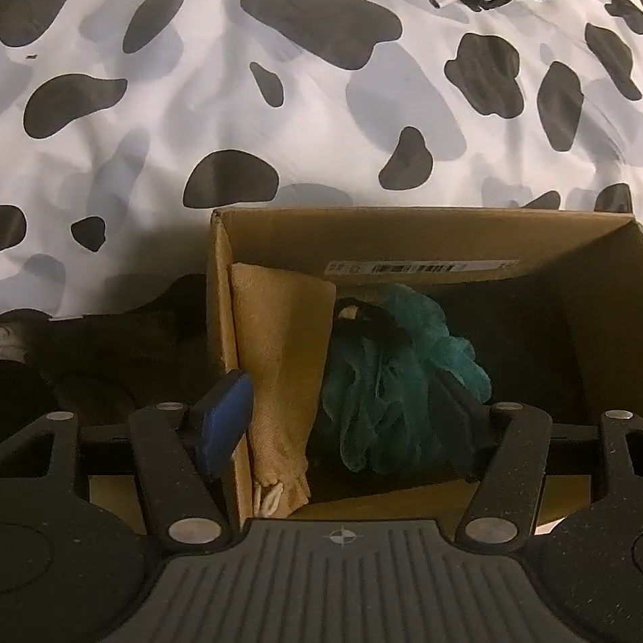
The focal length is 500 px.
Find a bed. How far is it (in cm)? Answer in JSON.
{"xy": [143, 87], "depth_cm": 24.6}
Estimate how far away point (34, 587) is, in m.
0.044
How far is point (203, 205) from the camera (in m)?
0.257
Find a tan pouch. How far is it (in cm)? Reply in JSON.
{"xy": [278, 350], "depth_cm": 22.9}
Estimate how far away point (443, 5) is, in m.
0.335
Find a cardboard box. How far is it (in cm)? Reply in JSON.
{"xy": [427, 236], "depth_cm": 26.6}
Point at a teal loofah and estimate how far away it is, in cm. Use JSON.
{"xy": [393, 377], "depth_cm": 27.3}
